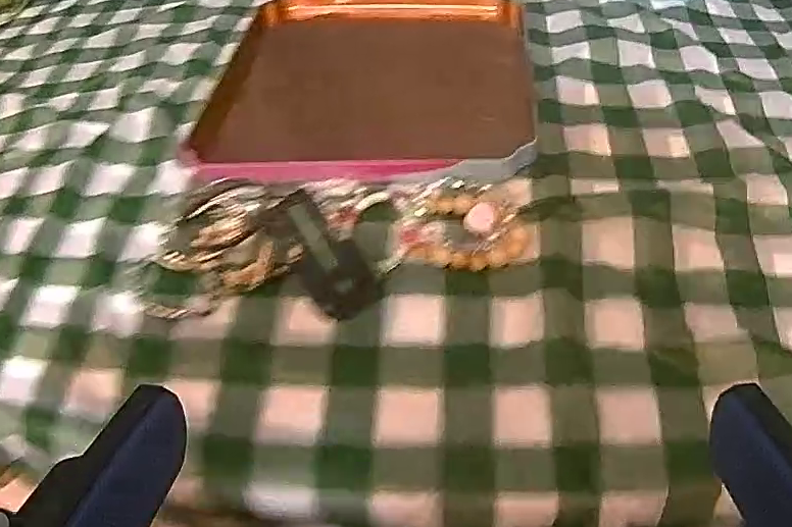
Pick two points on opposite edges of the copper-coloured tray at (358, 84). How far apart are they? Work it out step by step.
Physical size ≈ 25.9 cm
Opposite edges: (215, 87), (531, 85)
Size in pixels = sqrt((531 - 215)^2 + (87 - 85)^2) = 316 px
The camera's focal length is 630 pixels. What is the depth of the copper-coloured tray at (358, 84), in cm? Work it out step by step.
Distance from the camera = focal length * physical size / size in pixels = 630 * 25.9 / 316 = 51.6 cm
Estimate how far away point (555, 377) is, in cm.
31.0
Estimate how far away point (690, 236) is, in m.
0.370
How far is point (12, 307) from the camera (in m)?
0.341
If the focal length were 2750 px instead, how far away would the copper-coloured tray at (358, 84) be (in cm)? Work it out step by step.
Distance from the camera = focal length * physical size / size in pixels = 2750 * 25.9 / 316 = 225.4 cm
